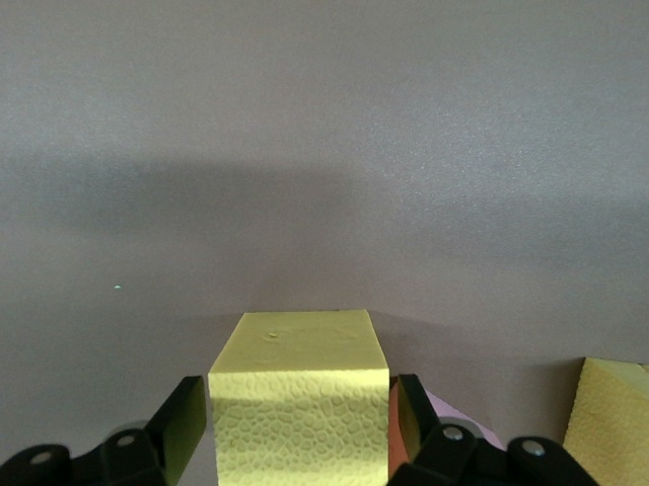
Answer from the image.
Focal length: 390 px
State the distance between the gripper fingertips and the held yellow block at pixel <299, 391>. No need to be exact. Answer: Looks like 4 centimetres.
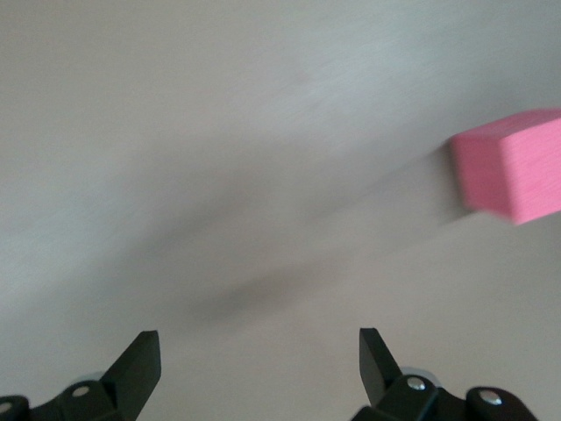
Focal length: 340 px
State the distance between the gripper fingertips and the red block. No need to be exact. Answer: Looks like 19 centimetres.
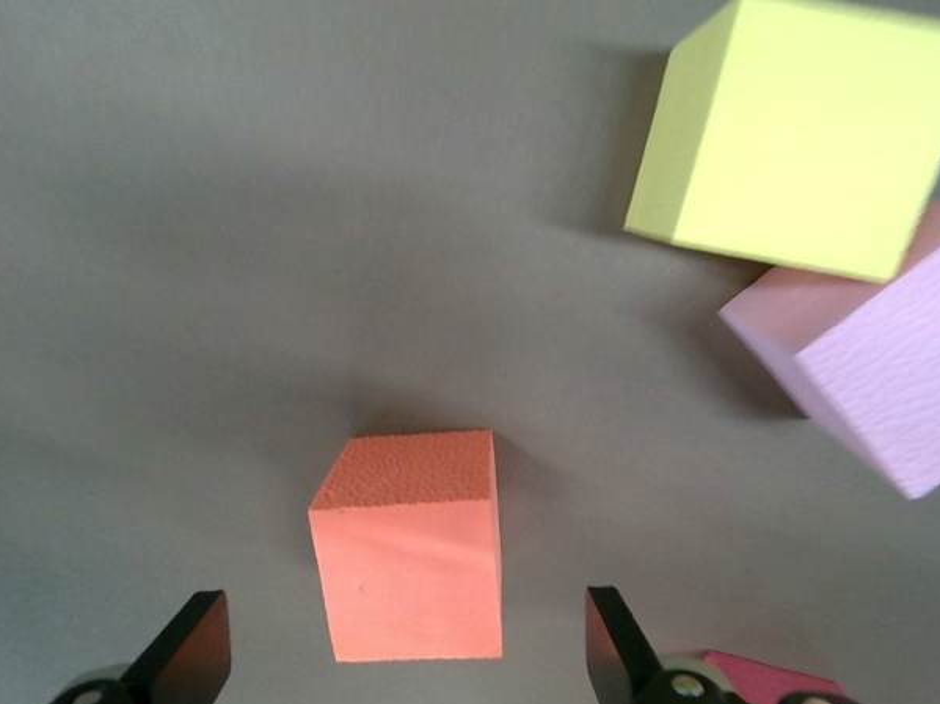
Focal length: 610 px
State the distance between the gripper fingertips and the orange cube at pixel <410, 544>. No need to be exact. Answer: Looks like 3 centimetres.
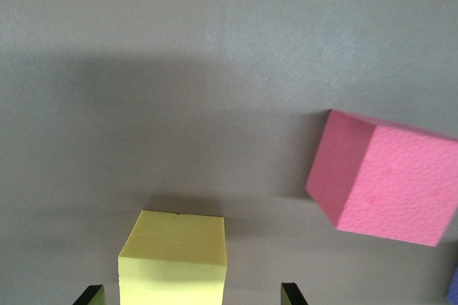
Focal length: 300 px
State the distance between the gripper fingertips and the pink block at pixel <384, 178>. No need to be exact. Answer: Looks like 12 centimetres.
